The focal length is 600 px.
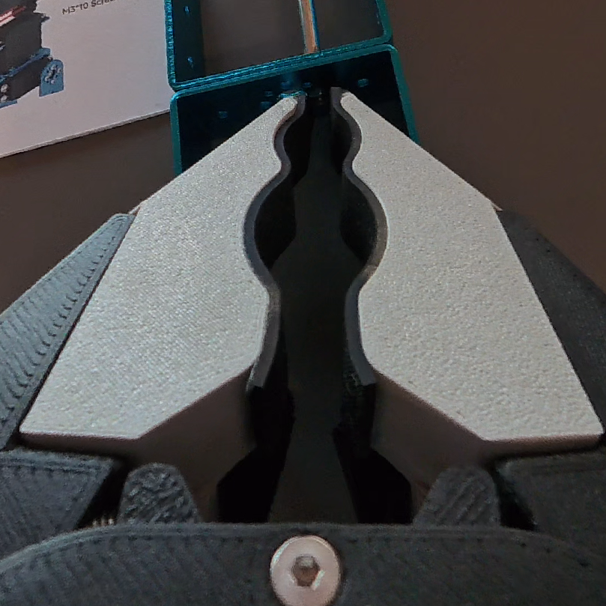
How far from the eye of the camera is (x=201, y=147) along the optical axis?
0.489ft

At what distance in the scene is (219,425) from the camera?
0.075 m

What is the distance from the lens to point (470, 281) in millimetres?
84

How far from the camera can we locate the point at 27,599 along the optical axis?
0.188ft

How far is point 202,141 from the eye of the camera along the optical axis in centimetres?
15.1

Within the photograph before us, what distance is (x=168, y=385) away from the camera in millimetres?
75
